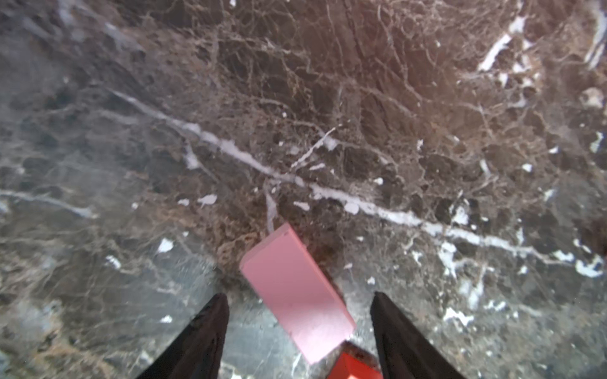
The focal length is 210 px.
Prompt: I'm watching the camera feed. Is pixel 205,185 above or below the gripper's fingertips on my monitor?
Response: Above

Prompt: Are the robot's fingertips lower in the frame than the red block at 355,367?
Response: No

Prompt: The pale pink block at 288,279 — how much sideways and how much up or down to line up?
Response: Left: 0.005 m; up: 0.006 m

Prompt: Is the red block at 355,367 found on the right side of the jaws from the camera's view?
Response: Yes

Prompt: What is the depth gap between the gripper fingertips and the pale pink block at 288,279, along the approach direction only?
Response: ~0.008 m

